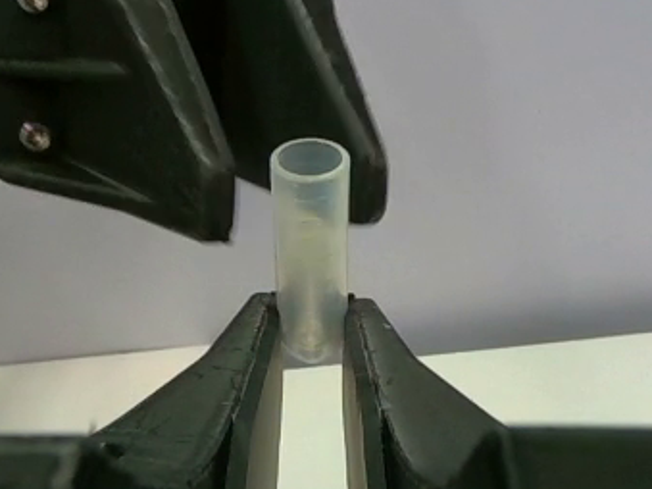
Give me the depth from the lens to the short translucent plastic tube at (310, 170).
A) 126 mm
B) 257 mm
A) 126 mm
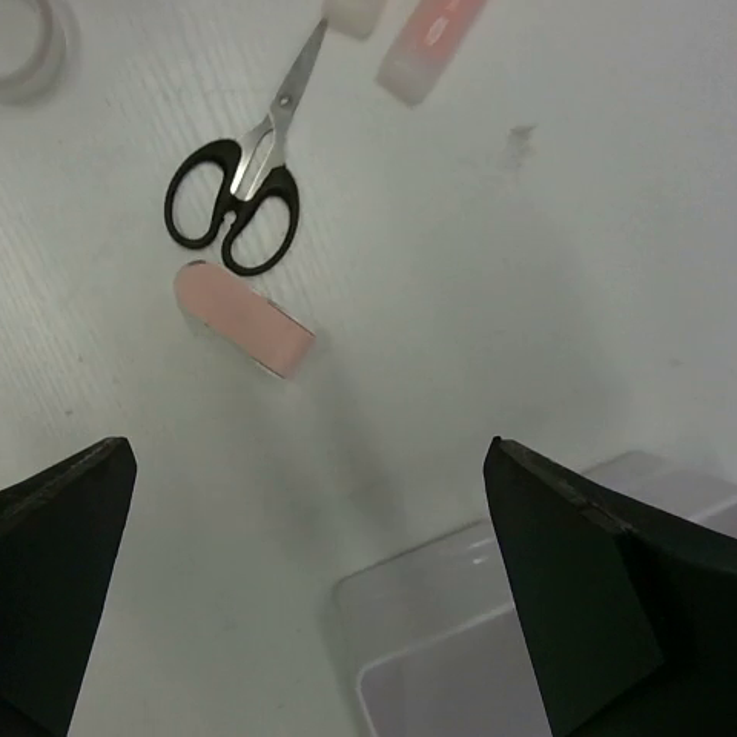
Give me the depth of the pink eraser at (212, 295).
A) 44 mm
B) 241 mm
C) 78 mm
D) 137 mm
B) 241 mm
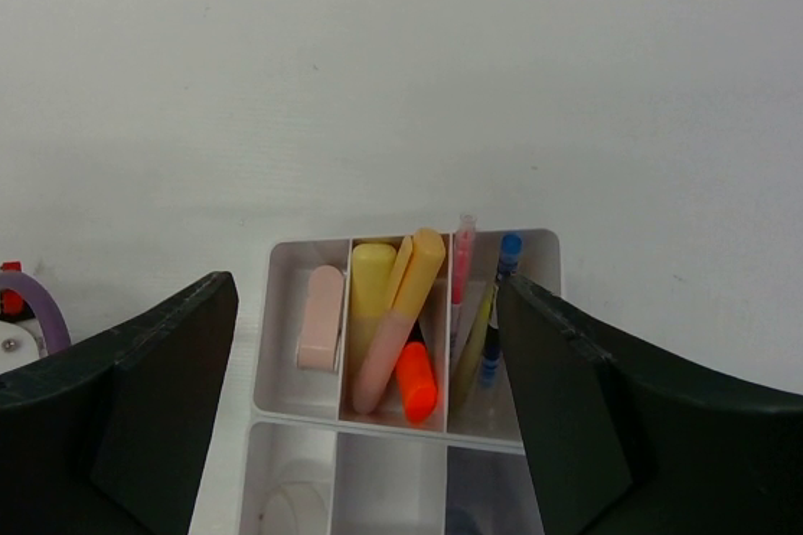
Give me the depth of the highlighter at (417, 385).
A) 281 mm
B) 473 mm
A) 281 mm
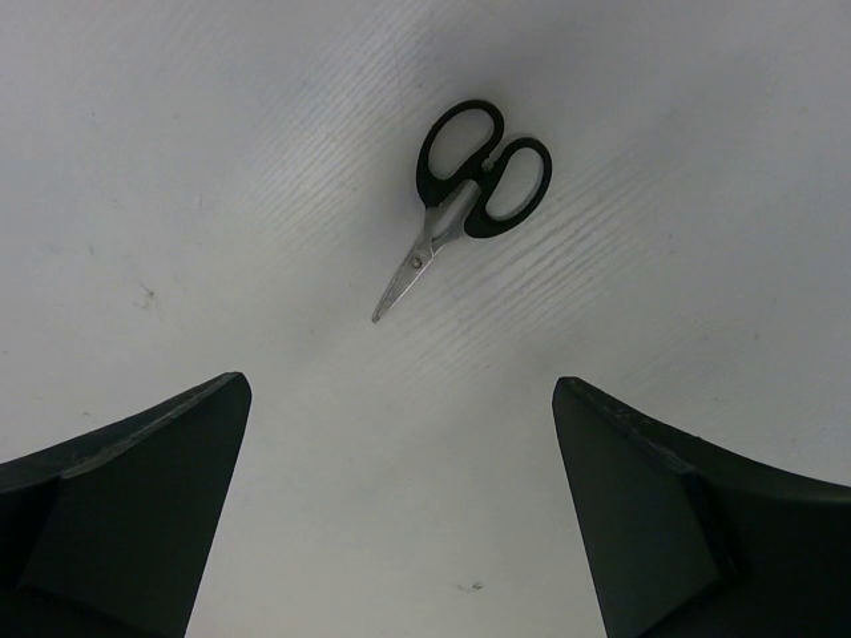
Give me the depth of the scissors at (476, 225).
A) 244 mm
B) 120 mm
A) 244 mm
